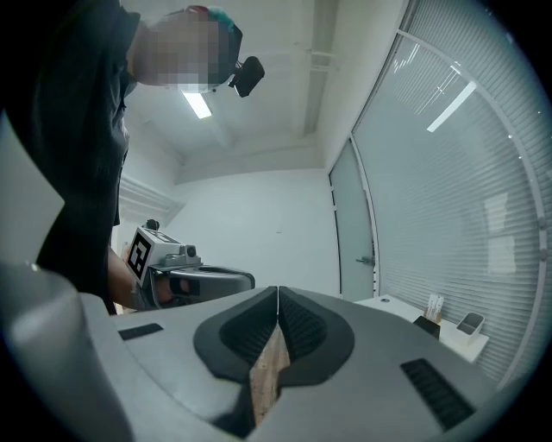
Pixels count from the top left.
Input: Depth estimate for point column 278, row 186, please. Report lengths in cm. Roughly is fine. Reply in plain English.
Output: From where the picture was taken, point column 278, row 186 is about 215 centimetres away.
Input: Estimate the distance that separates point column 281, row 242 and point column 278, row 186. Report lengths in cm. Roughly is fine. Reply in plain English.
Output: The distance of point column 281, row 242 from point column 278, row 186 is about 93 centimetres.
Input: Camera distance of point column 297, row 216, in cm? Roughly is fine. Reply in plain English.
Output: Measured from the camera, point column 297, row 216 is 202 centimetres away.
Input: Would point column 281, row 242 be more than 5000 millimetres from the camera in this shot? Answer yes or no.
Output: no
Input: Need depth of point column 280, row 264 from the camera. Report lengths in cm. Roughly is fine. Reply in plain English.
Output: The distance between the lens and point column 280, row 264 is 196 centimetres.
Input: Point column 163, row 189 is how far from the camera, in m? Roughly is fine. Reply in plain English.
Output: In this image, the depth of point column 163, row 189 is roughly 2.40 metres.
